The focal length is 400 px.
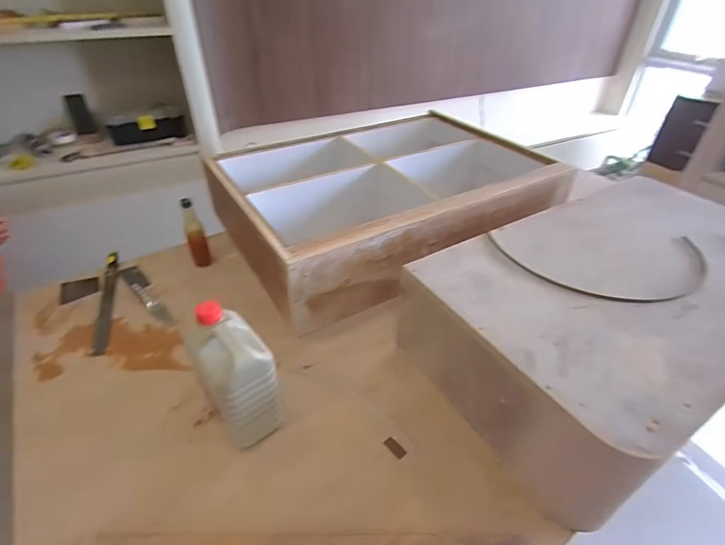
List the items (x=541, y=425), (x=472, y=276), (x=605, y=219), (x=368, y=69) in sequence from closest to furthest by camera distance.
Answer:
(x=541, y=425)
(x=472, y=276)
(x=605, y=219)
(x=368, y=69)

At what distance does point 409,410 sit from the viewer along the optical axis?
81.9 centimetres

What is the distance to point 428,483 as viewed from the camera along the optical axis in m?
0.696

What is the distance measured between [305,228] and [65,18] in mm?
1156

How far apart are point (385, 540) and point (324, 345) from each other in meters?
0.429

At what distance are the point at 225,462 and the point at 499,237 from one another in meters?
0.727

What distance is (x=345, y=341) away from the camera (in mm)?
960

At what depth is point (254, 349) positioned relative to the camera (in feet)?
2.208

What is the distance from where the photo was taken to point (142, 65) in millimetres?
1739

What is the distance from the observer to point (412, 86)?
2516 mm

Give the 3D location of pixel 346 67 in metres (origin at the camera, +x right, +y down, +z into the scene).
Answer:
(-0.093, -1.181, 2.292)

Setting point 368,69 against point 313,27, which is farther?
point 368,69

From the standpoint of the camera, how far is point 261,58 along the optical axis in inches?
77.44

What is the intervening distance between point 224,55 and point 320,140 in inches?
29.01

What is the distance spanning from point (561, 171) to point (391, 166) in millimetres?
525

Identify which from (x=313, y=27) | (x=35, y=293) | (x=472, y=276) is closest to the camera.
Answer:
(x=472, y=276)

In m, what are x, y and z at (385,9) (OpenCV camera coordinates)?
(0.131, -1.486, 2.244)

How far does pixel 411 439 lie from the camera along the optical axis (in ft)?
2.516

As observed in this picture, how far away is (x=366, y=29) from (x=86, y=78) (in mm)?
1434

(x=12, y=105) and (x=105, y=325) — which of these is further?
(x=12, y=105)

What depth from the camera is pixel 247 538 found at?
63.0cm

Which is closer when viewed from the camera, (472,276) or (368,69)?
(472,276)

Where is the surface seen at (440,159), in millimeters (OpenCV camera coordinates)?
(261, -381, 1338)
